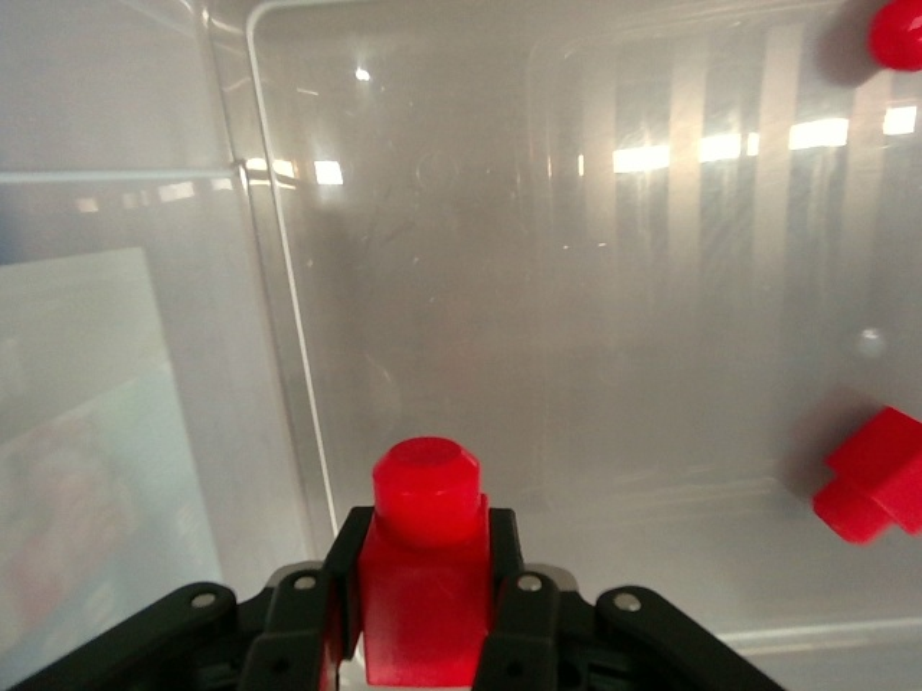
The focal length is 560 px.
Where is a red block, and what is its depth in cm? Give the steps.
Location: (875, 493)
Edges: (867, 423), (867, 542)
Apparent size = 542 - 423 = 119 px
Real size ≈ 5.2 cm
Distance from the camera = focal length · real size / apparent size = 560 · 5.2 / 119 = 24.5 cm
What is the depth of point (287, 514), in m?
0.266
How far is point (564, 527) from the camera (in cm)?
26.9
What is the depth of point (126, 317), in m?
0.238
